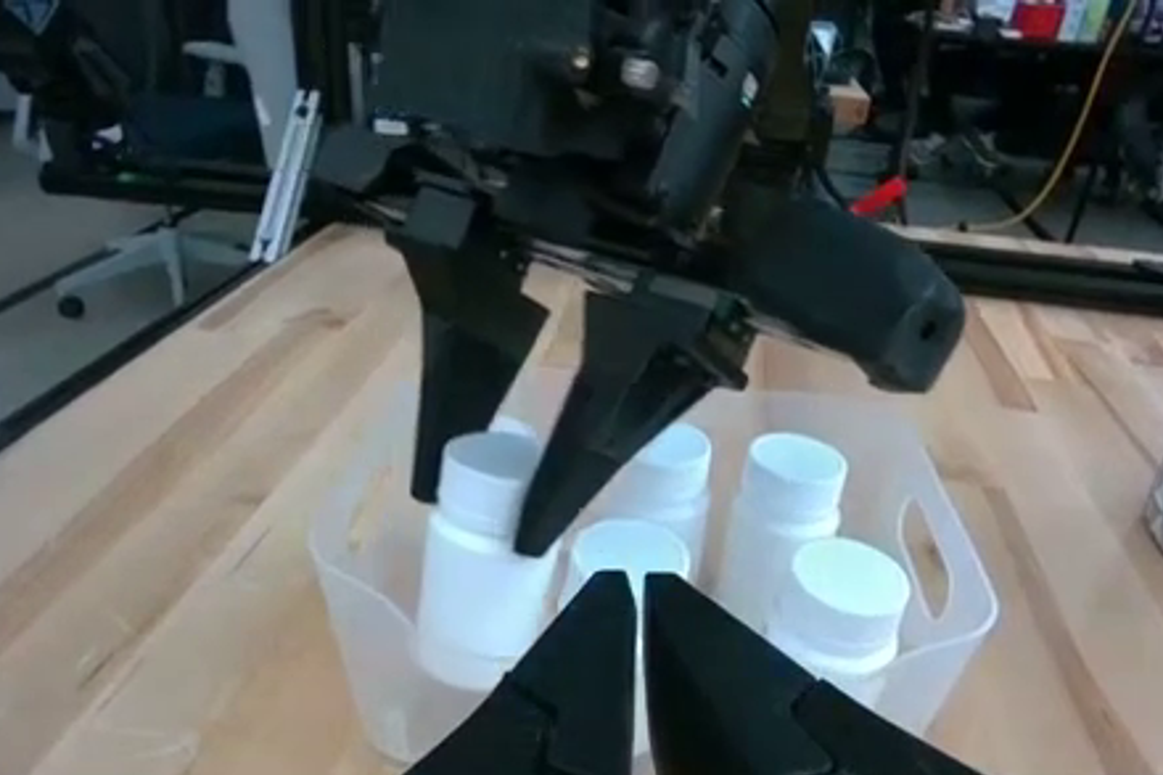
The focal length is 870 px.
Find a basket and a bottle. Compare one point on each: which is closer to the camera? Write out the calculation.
Basket: at (429, 710), depth ≈ 27.1 cm
Bottle: at (482, 580), depth ≈ 24.5 cm
Depths: 24.5 < 27.1
Closer to the camera: bottle
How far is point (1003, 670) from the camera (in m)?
0.332
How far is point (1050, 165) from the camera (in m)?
3.903
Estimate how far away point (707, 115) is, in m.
0.218
